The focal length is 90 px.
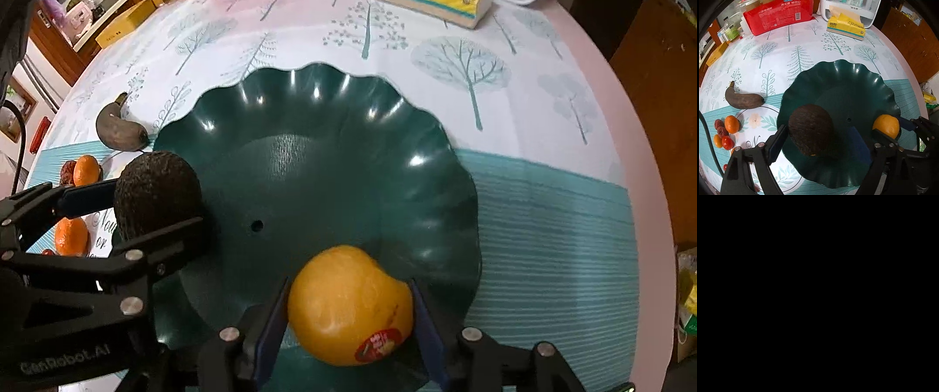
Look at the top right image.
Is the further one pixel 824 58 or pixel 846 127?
pixel 824 58

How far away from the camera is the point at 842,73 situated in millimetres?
176

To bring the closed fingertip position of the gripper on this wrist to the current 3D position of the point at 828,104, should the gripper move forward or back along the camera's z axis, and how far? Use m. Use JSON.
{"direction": "forward", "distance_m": 0.032}

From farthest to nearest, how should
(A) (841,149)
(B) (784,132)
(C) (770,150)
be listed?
(A) (841,149) > (B) (784,132) > (C) (770,150)

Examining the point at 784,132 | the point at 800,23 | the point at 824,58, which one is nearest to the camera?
the point at 784,132

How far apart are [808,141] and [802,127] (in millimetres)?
18

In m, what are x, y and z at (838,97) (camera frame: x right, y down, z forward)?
(0.037, -0.008, 0.167)

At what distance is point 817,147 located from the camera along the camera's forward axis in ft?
0.335

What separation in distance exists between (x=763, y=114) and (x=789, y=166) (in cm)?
10.8

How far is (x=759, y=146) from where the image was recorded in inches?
2.64

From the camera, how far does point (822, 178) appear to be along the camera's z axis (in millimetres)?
106

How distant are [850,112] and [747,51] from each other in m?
0.375

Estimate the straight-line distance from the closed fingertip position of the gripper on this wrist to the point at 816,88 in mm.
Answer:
69

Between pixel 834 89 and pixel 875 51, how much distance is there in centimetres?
23.5

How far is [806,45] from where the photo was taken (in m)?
0.223

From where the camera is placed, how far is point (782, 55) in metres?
0.208

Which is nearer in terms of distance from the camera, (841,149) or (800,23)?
(841,149)

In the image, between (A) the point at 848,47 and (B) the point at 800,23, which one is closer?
(A) the point at 848,47

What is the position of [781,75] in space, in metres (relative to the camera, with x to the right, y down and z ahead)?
(-0.082, -0.059, 0.187)

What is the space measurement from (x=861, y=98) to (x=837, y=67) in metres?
0.078

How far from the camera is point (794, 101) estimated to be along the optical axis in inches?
5.83

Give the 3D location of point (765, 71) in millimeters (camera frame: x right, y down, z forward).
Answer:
(-128, -72, 190)

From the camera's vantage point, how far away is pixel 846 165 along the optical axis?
12.5 cm

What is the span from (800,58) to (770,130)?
173 millimetres

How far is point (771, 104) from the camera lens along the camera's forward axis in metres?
0.164

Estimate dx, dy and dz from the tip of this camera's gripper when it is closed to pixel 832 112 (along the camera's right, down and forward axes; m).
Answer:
(0.024, -0.017, 0.027)

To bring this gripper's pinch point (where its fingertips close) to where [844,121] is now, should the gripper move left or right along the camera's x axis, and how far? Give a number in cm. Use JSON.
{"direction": "right", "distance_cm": 4.5}
